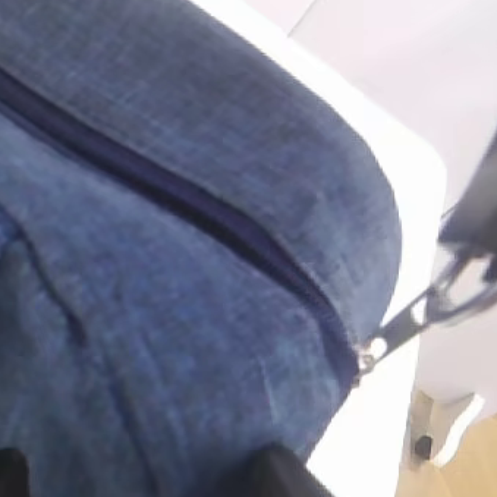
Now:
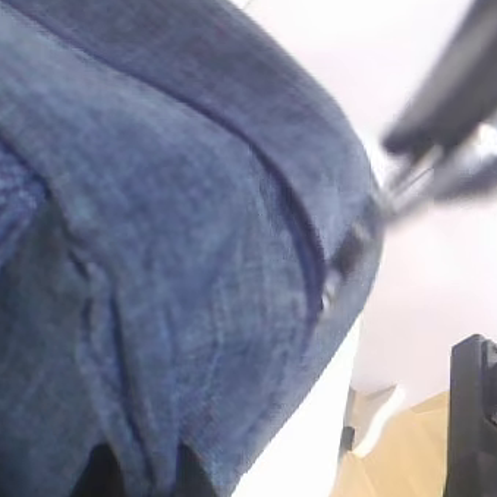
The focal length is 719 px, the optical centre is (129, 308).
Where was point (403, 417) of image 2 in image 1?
[483, 424]
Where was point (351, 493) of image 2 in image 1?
out of view
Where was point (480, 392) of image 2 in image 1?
out of view
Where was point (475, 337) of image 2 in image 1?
out of view
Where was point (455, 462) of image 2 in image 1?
out of view
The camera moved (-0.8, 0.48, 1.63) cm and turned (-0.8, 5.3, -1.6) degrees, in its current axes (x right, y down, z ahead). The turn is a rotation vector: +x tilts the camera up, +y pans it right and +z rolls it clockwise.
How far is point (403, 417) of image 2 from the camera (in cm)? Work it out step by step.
Same point in image 1: (483, 424)
Lens distortion: small
Without the rotation = (483, 424) rotated by (0.8, -5.3, 1.6) degrees = (400, 418)
Shift in x = 400 - 403 = -3 px, too small to triangulate
Depth by eye ≈ 198.5 cm
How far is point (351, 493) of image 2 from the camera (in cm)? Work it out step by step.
Same point in image 1: out of view, so can't triangulate
Depth by eye ≈ 190.5 cm
